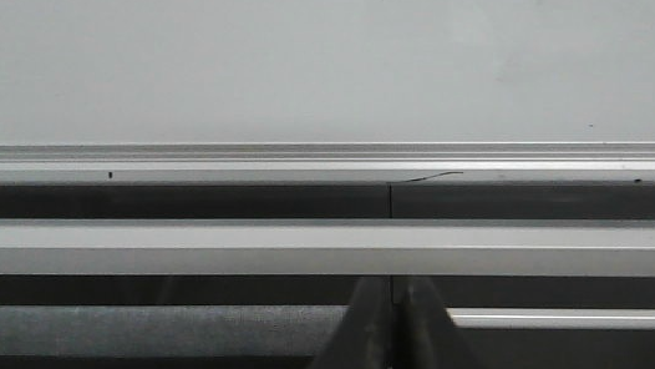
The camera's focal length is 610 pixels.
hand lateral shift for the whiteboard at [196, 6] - left by 7 centimetres
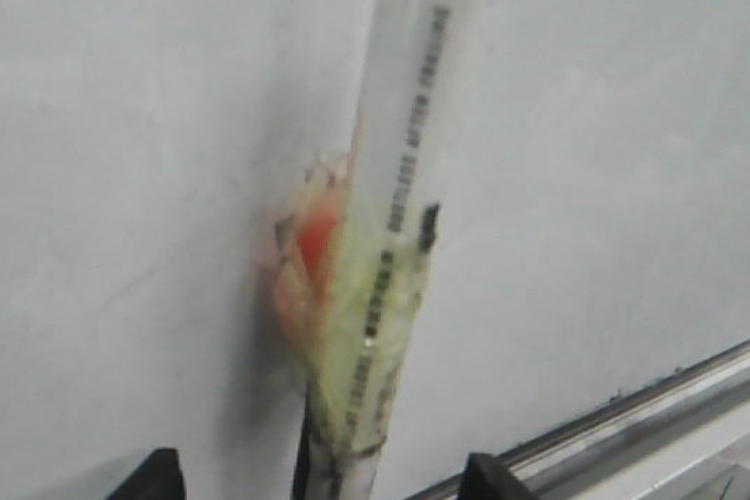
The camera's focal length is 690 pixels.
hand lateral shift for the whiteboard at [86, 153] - left by 3 centimetres
